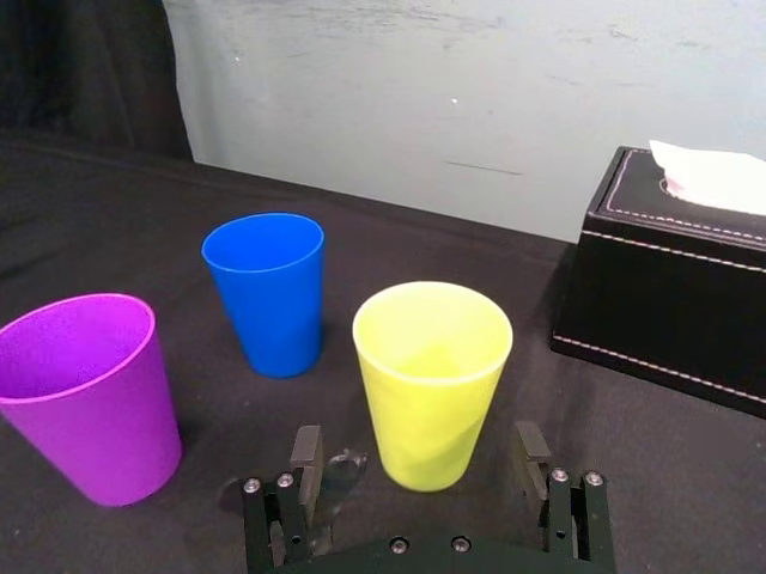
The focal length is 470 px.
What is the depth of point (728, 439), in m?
0.243
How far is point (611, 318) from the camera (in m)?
0.268
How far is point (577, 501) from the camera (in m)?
0.148
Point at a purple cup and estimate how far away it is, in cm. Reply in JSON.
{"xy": [90, 396], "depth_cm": 16.5}
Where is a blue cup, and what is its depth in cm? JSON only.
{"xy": [269, 291], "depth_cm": 23.2}
